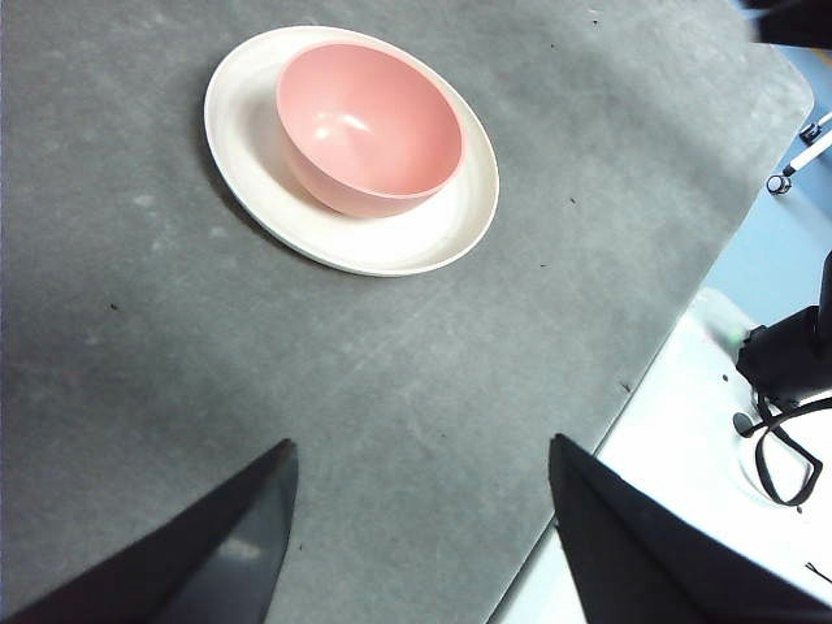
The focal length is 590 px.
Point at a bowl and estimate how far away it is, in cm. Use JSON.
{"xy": [371, 124], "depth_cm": 41.8}
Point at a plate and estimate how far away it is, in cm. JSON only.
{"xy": [429, 234], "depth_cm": 40.2}
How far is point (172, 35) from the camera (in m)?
0.40
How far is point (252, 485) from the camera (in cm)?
10.0
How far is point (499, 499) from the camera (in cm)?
34.8
